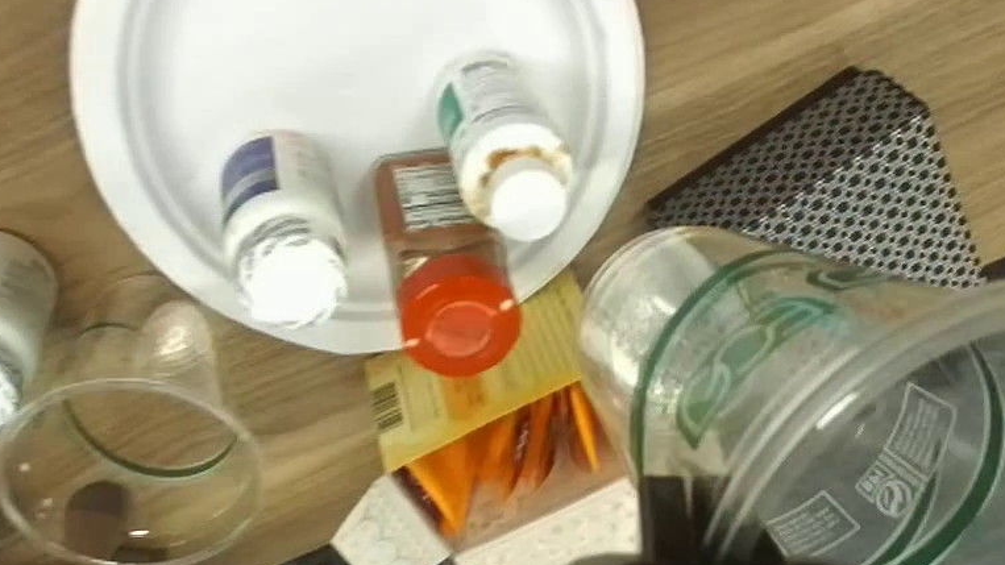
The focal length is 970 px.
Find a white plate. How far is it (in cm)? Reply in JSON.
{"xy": [270, 29], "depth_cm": 36.8}
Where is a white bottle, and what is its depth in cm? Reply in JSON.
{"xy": [510, 150], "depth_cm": 33.7}
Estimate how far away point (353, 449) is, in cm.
51.1
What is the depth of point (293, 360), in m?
0.47
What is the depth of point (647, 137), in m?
0.43
